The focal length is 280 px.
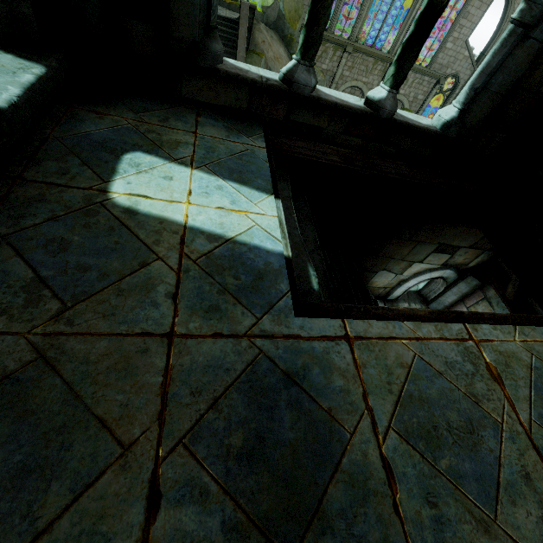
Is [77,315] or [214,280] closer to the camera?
[77,315]

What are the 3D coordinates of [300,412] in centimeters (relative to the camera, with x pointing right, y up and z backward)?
(13, -63, -125)

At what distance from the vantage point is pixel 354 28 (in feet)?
78.7

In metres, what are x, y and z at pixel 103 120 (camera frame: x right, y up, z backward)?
(-1.31, 1.18, -2.16)

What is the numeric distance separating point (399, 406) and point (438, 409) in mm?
241

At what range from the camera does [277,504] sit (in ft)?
3.38

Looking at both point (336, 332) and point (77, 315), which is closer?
point (77, 315)

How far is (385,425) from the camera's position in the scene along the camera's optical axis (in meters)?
1.31

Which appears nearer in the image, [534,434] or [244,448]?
[244,448]

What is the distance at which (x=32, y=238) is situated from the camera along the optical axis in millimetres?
1403

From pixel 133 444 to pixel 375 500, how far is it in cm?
98

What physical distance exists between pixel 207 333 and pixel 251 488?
0.64 m

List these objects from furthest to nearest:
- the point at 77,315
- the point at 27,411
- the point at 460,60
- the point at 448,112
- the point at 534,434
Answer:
the point at 460,60, the point at 448,112, the point at 534,434, the point at 77,315, the point at 27,411

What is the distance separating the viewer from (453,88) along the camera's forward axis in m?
28.9

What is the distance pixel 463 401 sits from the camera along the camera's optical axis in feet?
4.97

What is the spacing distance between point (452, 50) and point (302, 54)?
3468cm

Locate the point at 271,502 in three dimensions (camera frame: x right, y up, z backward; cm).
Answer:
(0, -85, -103)

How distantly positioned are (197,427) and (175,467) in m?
0.14

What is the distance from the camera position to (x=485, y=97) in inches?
115

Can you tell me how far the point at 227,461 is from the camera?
107cm

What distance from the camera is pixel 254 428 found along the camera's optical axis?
116cm

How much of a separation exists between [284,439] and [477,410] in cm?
112

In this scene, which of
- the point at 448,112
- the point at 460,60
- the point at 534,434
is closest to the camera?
the point at 534,434
